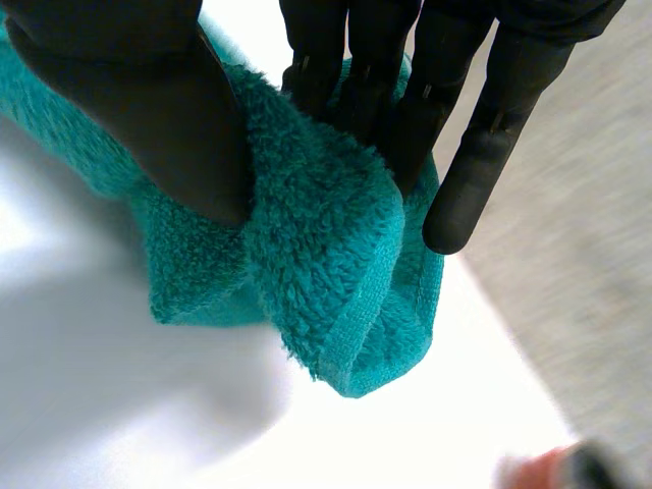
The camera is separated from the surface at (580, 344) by 55.5cm.
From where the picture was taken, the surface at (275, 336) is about 22.5cm away.
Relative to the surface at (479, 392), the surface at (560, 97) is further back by 14.0cm.
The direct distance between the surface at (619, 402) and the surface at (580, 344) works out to 8.9cm.
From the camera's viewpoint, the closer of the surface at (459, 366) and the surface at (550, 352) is the surface at (459, 366).
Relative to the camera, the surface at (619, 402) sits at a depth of 54.1cm.
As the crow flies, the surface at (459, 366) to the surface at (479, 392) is 3.2cm.
